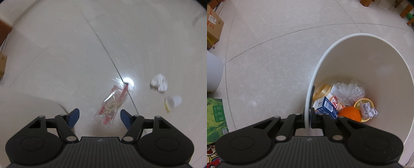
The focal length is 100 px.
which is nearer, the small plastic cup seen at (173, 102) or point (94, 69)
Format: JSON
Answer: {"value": "small plastic cup seen at (173, 102)"}
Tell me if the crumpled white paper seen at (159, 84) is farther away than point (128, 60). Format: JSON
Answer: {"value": false}
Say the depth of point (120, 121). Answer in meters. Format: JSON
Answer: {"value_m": 0.269}
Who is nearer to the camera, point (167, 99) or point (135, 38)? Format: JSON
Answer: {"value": "point (167, 99)"}
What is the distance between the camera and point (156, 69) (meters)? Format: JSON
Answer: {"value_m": 0.261}
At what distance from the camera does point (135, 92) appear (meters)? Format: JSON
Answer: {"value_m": 0.270}
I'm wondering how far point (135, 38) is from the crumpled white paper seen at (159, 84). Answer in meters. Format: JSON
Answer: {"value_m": 0.184}
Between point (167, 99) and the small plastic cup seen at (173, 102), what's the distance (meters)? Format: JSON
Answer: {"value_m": 0.025}
